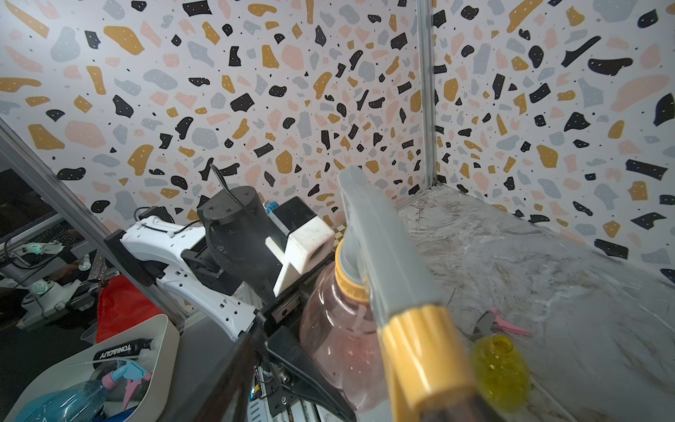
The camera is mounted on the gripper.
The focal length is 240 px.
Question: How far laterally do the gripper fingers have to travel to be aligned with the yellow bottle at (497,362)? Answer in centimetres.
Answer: 24.8 cm right.

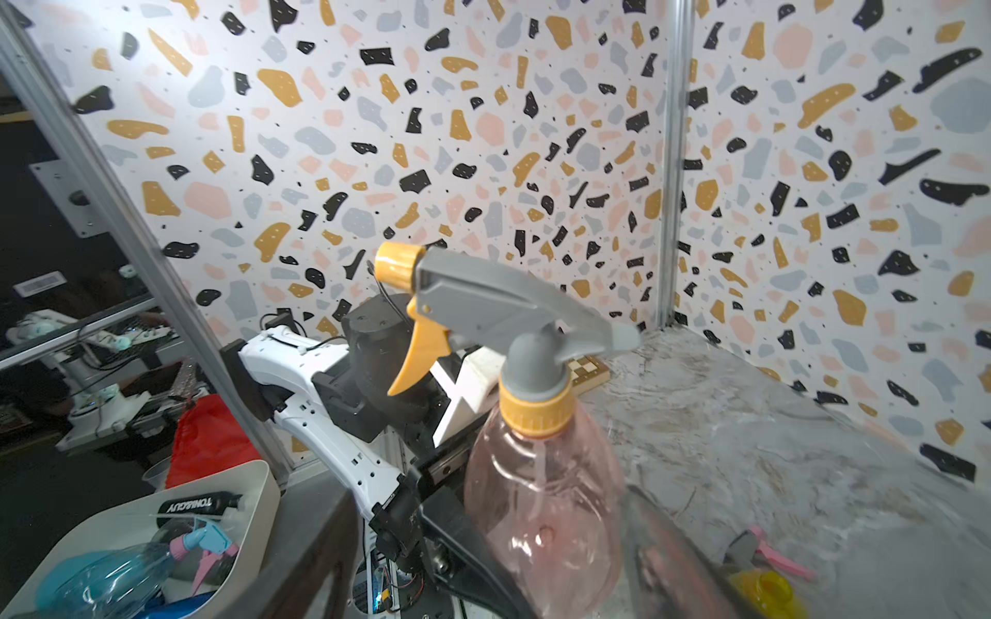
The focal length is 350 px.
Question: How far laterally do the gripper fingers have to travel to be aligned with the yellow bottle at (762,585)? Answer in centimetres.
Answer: 27.5 cm right.

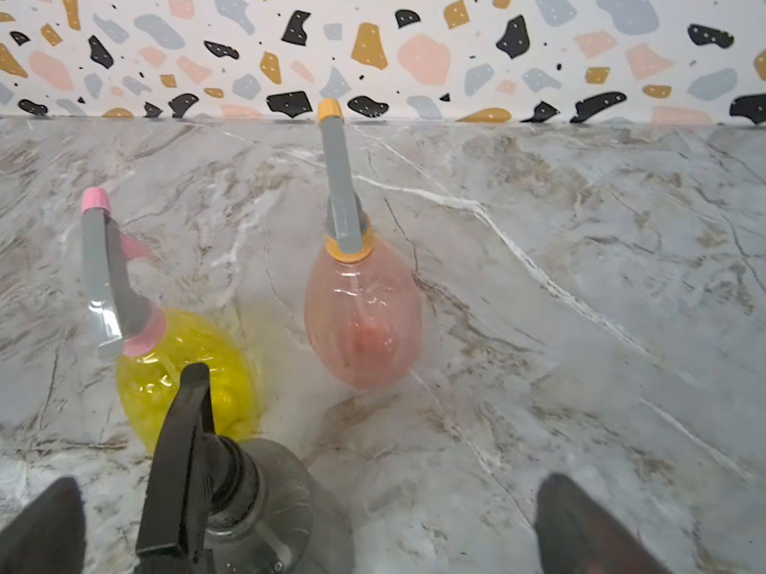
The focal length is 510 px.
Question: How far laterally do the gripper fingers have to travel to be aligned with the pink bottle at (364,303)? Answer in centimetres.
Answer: 3.2 cm right.

